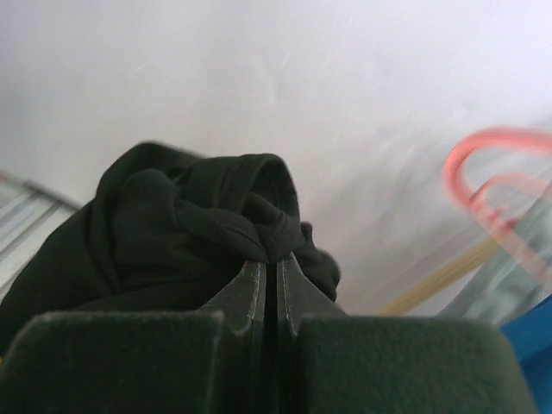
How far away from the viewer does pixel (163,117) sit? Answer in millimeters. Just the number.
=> 410
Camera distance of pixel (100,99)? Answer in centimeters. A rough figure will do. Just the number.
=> 40
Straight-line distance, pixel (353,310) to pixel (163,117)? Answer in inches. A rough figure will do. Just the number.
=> 16
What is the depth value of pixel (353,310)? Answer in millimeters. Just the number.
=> 566
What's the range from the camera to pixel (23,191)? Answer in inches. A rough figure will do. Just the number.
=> 19
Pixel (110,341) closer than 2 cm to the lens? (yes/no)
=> no
